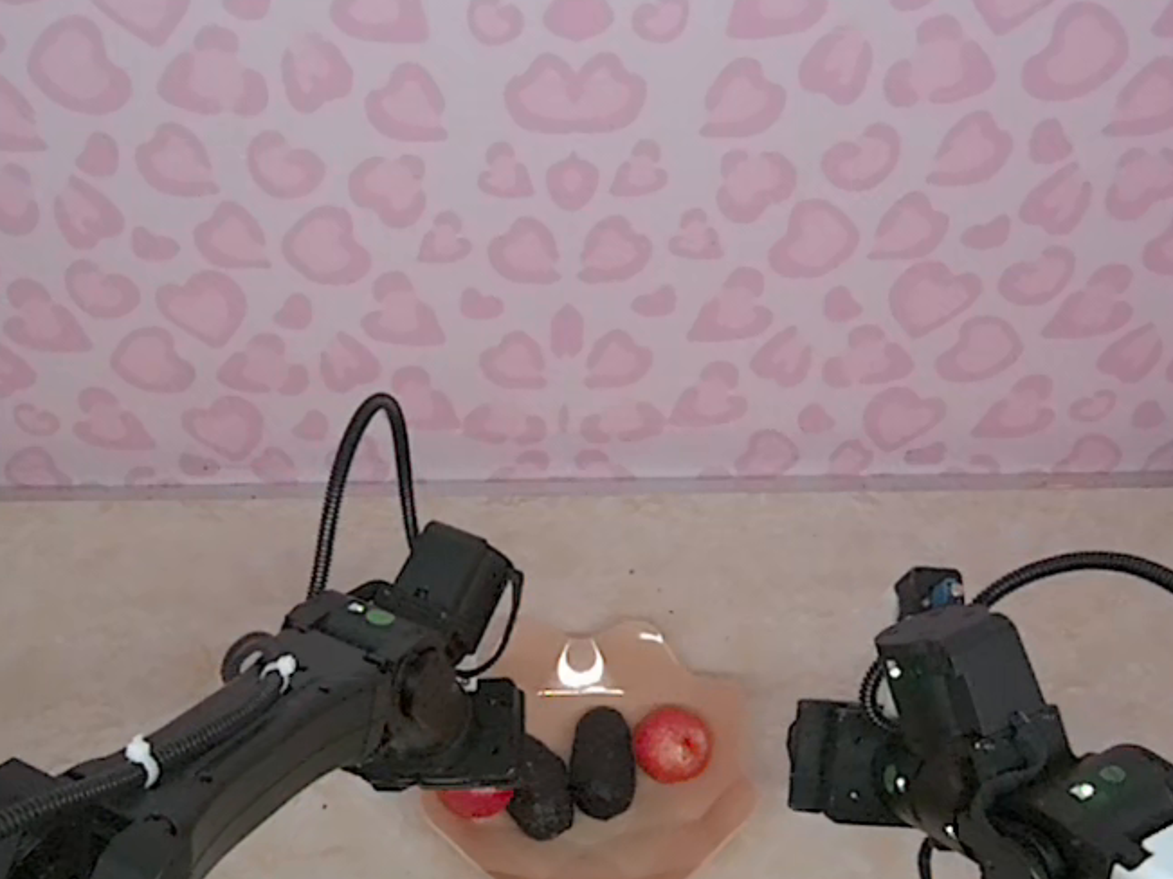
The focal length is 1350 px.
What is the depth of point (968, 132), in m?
1.004
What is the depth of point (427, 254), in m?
1.084
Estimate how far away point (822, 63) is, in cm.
96.8
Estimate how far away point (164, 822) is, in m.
0.537
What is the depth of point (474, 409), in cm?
120.6
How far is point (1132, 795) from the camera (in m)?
0.591
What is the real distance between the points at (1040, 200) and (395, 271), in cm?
51.0
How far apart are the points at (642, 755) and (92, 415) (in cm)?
58.6
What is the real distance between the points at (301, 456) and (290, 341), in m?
0.129
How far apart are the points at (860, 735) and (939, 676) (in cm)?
11.9
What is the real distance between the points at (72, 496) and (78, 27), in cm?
44.7
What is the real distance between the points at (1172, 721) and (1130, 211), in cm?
40.3
